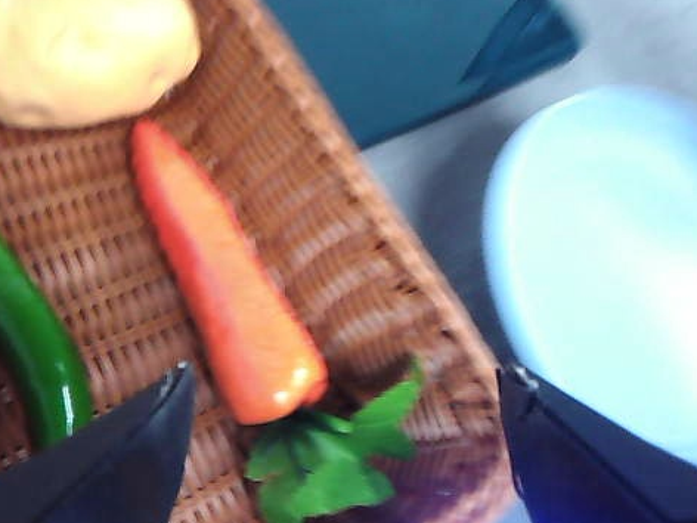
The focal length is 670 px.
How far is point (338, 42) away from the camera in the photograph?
37.8 cm

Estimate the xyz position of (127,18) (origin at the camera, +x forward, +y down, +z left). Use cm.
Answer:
(25.5, -9.2, 8.4)

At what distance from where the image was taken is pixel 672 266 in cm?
39.4

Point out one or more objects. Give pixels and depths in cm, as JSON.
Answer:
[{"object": "dark flat mat", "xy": [383, 6], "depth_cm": 40.4}, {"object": "carrot", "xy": [228, 285], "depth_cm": 25.1}, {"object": "wicker basket", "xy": [353, 251], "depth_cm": 27.3}, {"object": "yellow-brown potato", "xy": [77, 36], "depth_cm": 24.5}]

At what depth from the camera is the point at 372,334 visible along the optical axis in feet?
0.903

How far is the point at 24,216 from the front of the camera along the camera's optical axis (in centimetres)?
26.6

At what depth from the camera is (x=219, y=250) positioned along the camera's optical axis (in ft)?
0.848

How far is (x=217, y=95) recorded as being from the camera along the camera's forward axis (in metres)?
0.302

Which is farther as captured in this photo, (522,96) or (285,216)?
(522,96)

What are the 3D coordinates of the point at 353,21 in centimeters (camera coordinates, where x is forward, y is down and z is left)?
(39.0, -14.0, -0.3)

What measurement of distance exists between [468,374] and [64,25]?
0.197 metres

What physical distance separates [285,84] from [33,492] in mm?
232

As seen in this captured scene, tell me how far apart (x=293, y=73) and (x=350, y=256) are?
0.269 feet

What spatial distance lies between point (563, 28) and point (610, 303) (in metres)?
0.204

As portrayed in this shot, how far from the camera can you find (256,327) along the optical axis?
0.799 feet

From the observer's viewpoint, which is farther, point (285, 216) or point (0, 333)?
point (285, 216)

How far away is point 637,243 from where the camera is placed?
393 mm

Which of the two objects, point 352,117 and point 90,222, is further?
point 352,117
